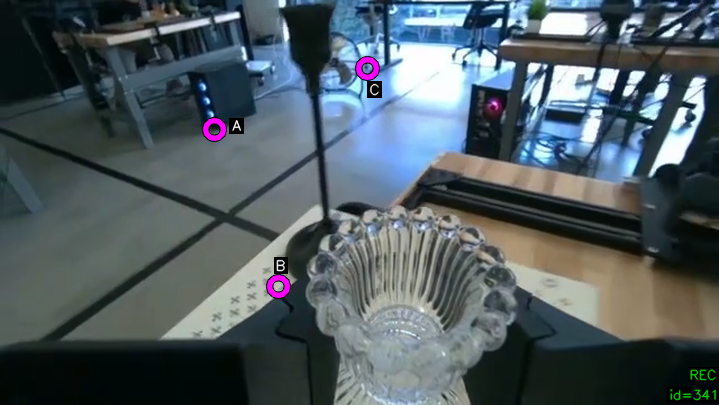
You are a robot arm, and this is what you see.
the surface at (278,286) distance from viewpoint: 0.9 feet.
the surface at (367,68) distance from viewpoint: 14.5 feet.
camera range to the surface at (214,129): 10.9 feet.
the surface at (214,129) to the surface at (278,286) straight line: 11.2 feet.
